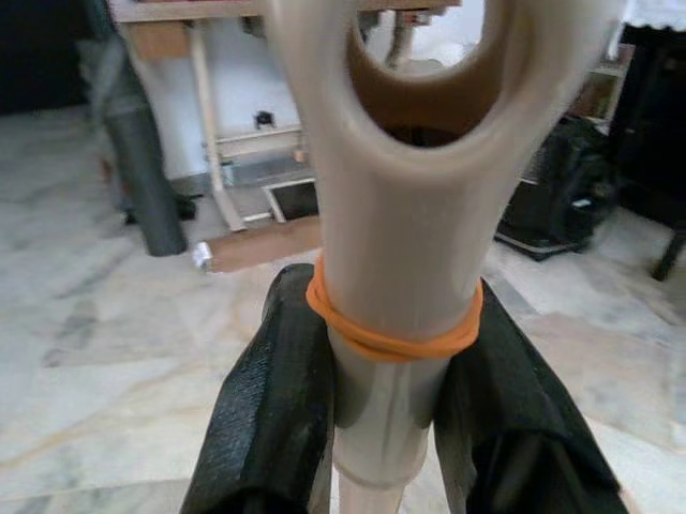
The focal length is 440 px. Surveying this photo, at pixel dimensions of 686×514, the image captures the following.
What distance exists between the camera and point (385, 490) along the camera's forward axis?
0.334 feet

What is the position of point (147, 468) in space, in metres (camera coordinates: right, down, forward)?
(-0.376, 0.403, 0.821)

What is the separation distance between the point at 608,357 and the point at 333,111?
1153mm

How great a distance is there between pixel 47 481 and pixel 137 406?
0.610 feet

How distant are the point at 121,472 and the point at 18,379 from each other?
36.9 cm

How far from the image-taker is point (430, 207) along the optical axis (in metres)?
0.071

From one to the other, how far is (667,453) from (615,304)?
41.0cm

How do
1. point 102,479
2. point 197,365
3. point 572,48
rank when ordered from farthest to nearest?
1. point 197,365
2. point 102,479
3. point 572,48

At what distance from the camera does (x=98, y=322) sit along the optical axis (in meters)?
1.111

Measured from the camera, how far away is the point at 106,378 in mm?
972

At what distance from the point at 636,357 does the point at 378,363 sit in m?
1.176

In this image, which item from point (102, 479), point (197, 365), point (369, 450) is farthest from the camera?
point (197, 365)

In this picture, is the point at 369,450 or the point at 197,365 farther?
the point at 197,365

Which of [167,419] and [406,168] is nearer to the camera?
[406,168]

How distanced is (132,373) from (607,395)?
3.409ft

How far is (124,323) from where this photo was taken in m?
1.107

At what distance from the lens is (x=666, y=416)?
89.7cm

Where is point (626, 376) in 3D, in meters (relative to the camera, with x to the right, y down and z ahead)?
(0.620, 0.271, 0.970)

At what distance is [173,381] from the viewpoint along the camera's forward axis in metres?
0.962

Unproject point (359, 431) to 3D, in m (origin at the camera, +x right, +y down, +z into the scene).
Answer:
(0.002, 0.033, 0.081)

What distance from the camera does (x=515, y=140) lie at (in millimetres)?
67

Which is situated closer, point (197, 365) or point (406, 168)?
point (406, 168)

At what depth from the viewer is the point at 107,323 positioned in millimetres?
1107
